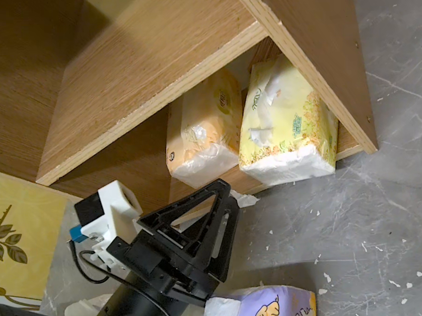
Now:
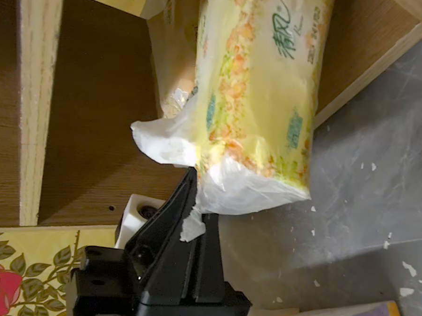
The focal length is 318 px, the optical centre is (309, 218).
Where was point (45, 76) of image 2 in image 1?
[164, 102]
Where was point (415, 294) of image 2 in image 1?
[327, 293]
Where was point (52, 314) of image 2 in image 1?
out of view
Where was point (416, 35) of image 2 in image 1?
[356, 149]
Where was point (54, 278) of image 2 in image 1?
out of view
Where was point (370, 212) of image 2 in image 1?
[310, 240]
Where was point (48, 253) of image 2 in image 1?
out of view
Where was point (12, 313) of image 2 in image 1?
out of view
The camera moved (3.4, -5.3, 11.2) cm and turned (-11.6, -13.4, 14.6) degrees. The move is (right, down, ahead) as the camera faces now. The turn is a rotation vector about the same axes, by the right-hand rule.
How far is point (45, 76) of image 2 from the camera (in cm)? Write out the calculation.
In image 1: (164, 102)
Lens distortion: small, but non-square pixels can throw off triangulation
Depth ≈ 13.6 cm
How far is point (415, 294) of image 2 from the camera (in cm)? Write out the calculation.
In image 1: (327, 293)
Lens distortion: small, but non-square pixels can throw off triangulation
Depth ≈ 19.2 cm
